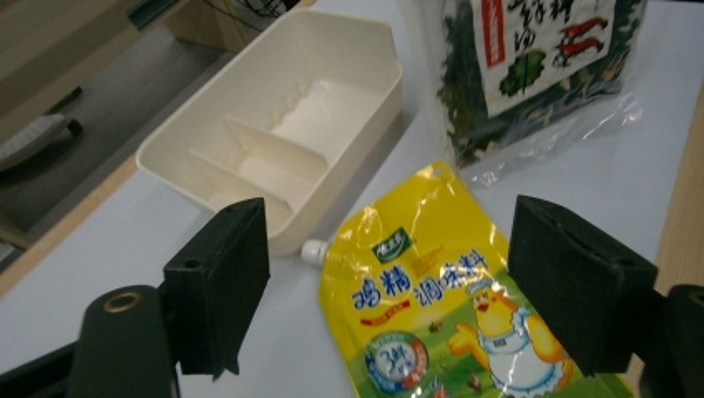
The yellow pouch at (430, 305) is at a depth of 25 cm.
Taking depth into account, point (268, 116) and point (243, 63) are 6 cm apart.
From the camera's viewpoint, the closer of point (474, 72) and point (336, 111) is point (474, 72).
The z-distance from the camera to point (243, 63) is 36 cm.
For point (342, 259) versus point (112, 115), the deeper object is point (112, 115).
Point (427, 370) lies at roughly 22 cm from the camera.
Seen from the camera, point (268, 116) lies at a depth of 40 cm.
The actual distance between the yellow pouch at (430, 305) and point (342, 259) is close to 8 cm.
